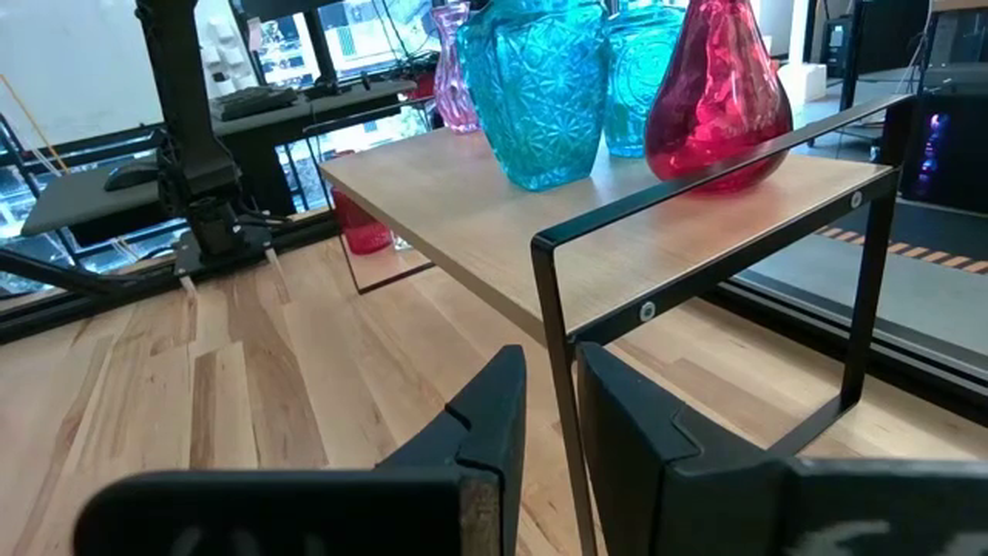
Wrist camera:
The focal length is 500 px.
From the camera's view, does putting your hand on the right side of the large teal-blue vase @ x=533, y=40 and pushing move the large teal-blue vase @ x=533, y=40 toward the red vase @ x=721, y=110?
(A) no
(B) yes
A

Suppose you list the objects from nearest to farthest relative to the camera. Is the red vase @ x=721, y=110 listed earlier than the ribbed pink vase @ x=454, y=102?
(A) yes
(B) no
A

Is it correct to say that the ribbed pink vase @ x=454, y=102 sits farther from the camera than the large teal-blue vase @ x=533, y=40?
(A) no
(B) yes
B

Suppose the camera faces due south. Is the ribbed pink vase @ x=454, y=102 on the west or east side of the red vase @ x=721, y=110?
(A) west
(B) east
B

